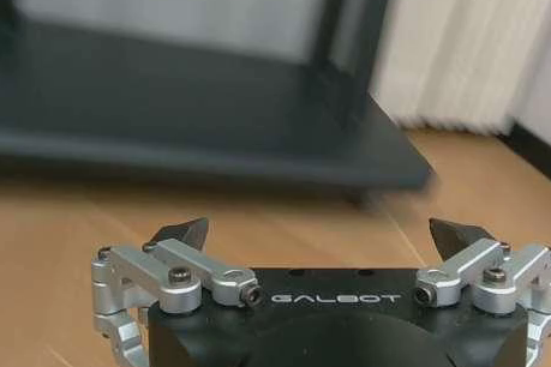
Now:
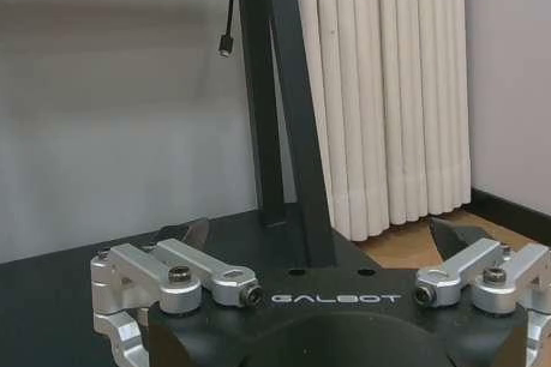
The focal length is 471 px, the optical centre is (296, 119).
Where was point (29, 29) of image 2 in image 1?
out of view
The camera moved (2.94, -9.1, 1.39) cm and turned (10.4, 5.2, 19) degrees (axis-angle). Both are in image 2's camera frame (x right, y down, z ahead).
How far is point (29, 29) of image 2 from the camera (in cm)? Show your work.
Same point in image 1: out of view, so can't triangulate
Depth ≈ 76.3 cm
